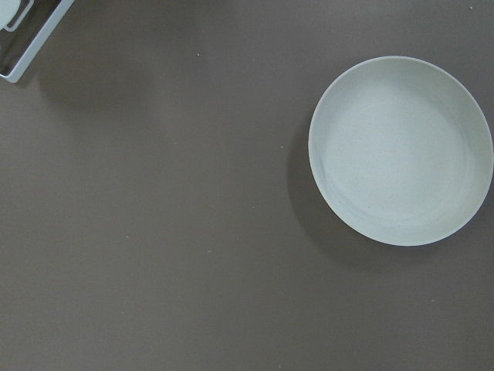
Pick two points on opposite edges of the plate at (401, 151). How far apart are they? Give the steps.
True span ≈ 20.5 cm
Edge pixels: (332, 82), (470, 220)
Span in the image = √((470 − 332)² + (220 − 82)²) = 195 px
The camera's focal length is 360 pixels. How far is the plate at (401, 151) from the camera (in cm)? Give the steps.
Distance = focal length × true span ÷ span in the image = 360 × 20.5 ÷ 195 = 37.8 cm
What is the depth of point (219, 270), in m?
0.361
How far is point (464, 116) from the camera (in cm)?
39.7
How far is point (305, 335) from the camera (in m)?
0.364
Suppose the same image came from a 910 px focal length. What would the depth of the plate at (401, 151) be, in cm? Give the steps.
Distance = focal length × true span ÷ span in the image = 910 × 20.5 ÷ 195 = 95.7 cm
